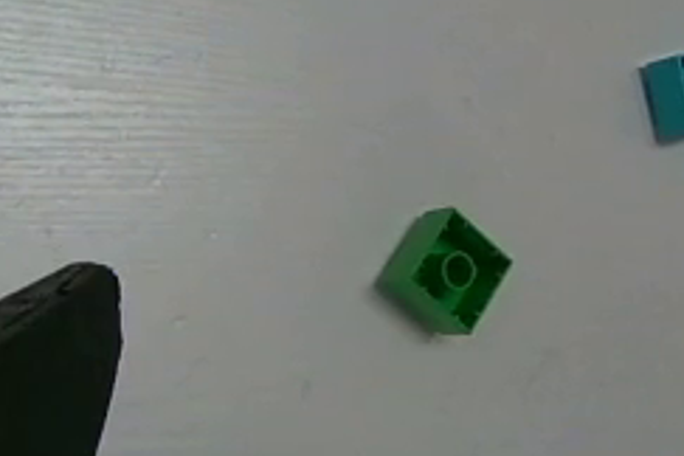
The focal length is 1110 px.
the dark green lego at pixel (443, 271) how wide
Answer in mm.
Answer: I'd estimate 37 millimetres.
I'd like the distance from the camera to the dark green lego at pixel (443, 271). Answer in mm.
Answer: That's 375 millimetres.
